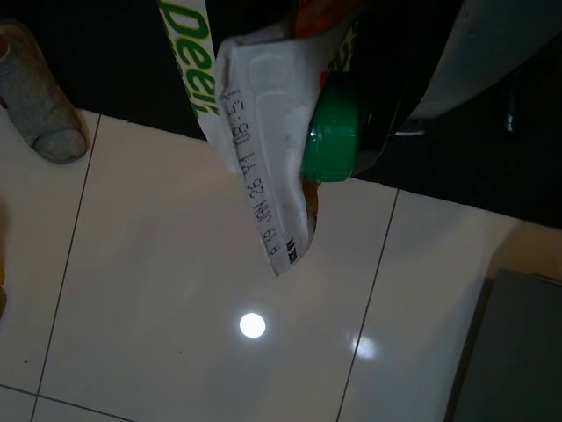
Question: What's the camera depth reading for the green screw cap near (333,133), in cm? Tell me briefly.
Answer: Its depth is about 7.1 centimeters.

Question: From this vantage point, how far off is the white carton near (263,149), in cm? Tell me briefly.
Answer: I'd say 6.6 centimeters.

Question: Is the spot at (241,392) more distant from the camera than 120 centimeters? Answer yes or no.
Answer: No

